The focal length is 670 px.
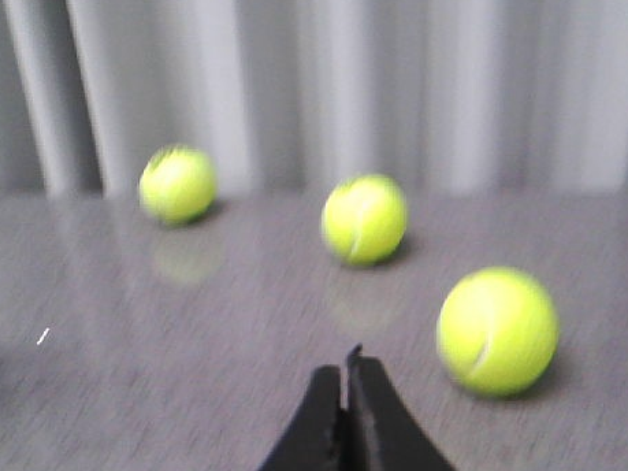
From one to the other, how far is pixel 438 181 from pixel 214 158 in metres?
0.237

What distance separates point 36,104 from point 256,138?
232 millimetres

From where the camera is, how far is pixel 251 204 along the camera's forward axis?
668mm

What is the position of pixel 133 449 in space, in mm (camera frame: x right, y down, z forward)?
(-97, 115, 371)

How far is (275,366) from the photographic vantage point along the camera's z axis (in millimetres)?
427

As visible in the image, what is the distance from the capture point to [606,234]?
557 mm

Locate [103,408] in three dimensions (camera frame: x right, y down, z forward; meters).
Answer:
(-0.124, 0.102, 0.404)

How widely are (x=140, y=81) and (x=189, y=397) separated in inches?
15.96

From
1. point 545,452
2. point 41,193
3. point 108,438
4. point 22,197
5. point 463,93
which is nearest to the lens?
point 545,452

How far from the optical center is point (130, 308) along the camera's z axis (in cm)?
50.6

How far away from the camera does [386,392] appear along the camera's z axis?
0.331 ft

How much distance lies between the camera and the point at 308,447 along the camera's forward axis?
8.6 centimetres

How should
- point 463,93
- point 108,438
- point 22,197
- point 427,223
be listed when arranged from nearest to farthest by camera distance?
point 108,438
point 427,223
point 463,93
point 22,197

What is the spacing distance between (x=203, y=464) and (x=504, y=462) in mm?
154

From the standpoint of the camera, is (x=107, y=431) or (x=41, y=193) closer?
(x=107, y=431)

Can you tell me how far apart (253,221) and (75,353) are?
22.4 centimetres

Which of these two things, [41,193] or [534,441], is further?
[41,193]

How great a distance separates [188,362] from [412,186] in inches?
14.12

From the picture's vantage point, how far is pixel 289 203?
665 millimetres

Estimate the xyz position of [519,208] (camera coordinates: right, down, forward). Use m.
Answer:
(0.190, -0.025, 0.618)

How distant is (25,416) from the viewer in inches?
15.90

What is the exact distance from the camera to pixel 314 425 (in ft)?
0.299

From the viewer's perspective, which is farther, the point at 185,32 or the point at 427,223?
the point at 185,32
